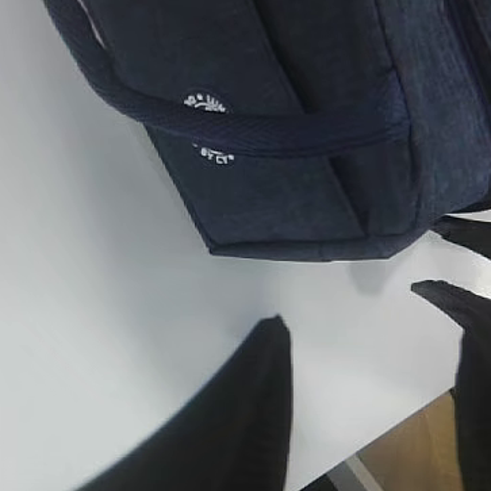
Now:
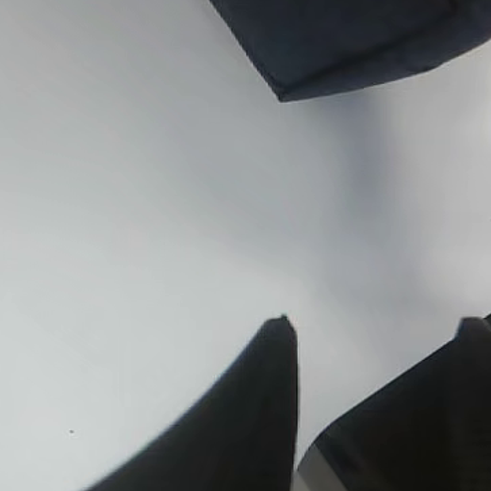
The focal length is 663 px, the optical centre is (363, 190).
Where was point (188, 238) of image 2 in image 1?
[102, 366]
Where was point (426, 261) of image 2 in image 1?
[304, 405]
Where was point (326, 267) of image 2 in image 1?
hidden
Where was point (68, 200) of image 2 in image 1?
out of view
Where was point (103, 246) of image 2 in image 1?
[21, 367]
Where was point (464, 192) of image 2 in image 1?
[342, 346]
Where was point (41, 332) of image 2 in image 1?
out of view
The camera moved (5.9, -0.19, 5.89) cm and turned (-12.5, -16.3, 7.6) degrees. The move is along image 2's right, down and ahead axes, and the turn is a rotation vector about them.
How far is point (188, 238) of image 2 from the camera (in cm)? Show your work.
Match in image 1: (102, 366)
Lens distortion: small
With the camera's turn undone = (102, 366) rotated by (12.5, 16.3, -7.6) degrees = (322, 229)
Parallax in x = 322 − 188 = 134 px
Pixels from centre = 322 − 363 = -41 px
Depth = (focal length × move right − pixels from centre × move ahead) ÷ parallax = (663 × 5.9 − (-41) × 5.89) ÷ 134 = (3911.7 − (-241.49)) ÷ 134 = 4153.19 ÷ 134 = 31.0 cm
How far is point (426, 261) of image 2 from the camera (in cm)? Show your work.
Match in image 1: (304, 405)
Lens distortion: small
With the camera's turn undone = (304, 405) rotated by (12.5, 16.3, -7.6) degrees = (512, 249)
Parallax in x = 512 − 426 = 86 px
Pixels from centre = 512 − 363 = 149 px
Depth = (focal length × move right − pixels from centre × move ahead) ÷ parallax = (663 × 5.9 − 149 × 5.89) ÷ 86 = (3911.7 − 877.61) ÷ 86 = 3034.09 ÷ 86 = 35.3 cm
